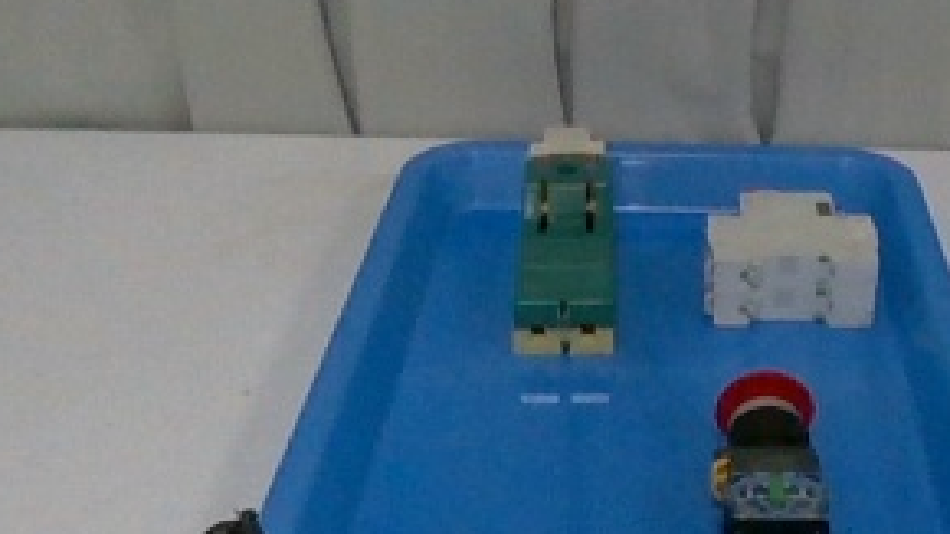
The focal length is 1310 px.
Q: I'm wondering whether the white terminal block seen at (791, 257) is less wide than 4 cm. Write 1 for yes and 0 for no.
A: 0
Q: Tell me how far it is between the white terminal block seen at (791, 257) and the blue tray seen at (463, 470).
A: 17.3 cm.
